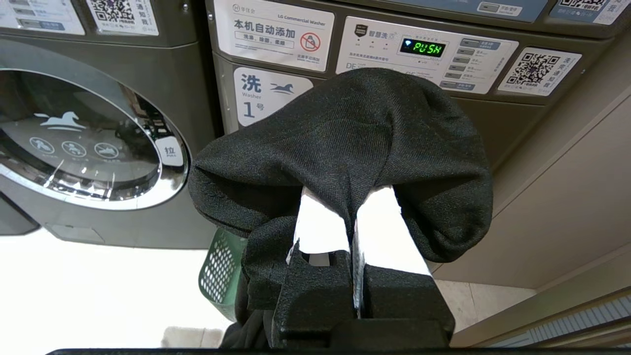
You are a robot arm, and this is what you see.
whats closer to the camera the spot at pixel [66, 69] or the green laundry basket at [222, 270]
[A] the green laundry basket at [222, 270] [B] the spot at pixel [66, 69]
B
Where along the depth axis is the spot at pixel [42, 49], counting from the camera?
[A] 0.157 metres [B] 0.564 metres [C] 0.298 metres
B
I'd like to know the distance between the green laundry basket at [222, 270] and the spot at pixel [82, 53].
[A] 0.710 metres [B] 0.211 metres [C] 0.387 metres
A
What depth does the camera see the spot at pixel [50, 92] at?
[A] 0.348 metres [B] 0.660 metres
B
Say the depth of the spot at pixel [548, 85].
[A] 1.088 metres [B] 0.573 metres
B
